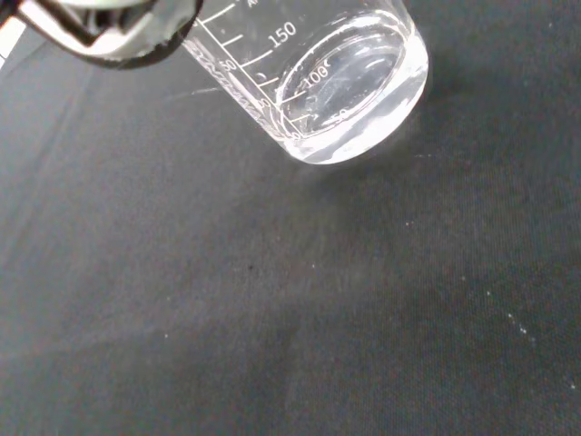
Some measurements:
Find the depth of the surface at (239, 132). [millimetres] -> 250mm
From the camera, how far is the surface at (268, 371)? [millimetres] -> 167mm
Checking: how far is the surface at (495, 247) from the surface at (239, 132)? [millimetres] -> 139mm
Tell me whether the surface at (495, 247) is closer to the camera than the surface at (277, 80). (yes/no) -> yes
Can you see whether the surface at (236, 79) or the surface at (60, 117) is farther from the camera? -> the surface at (60, 117)
